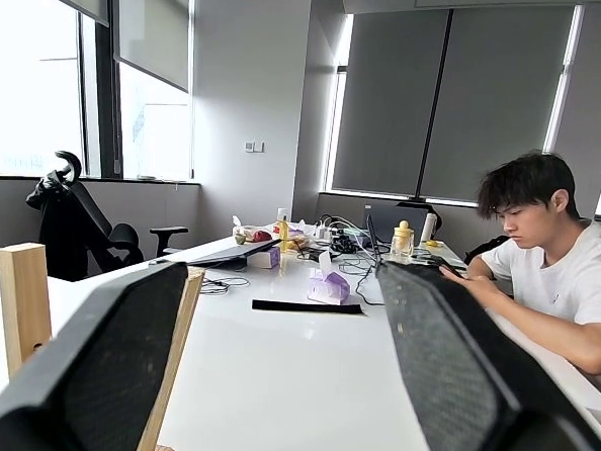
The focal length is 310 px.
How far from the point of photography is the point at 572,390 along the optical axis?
0.498 meters

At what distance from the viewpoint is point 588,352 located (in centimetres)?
57.2

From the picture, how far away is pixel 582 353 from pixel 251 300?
688 millimetres

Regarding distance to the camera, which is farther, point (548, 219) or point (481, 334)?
point (548, 219)

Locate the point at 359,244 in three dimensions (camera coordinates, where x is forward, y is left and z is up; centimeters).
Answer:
(137.8, -26.5, -8.6)

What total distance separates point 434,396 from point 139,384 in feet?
0.223

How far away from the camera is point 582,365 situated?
1.892 feet

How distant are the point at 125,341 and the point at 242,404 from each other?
406 mm

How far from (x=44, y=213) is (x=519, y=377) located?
1710 mm

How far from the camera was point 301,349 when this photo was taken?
0.554m

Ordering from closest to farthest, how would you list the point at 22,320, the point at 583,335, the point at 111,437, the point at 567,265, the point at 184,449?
the point at 111,437, the point at 22,320, the point at 184,449, the point at 583,335, the point at 567,265

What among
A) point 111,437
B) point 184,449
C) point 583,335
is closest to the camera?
point 111,437

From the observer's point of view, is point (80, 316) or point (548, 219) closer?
point (80, 316)

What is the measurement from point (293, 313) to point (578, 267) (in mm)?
691

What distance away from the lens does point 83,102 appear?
1820 mm

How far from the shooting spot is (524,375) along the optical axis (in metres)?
0.051

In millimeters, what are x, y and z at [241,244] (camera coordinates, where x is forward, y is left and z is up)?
(1285, 251, -80)

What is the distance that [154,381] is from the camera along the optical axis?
7.5 centimetres

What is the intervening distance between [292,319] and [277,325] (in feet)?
0.155

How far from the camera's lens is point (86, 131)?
1.849 m

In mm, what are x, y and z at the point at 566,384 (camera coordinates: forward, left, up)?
(513, -456, -273)

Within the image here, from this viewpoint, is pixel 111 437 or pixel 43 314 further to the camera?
pixel 43 314

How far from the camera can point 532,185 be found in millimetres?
814
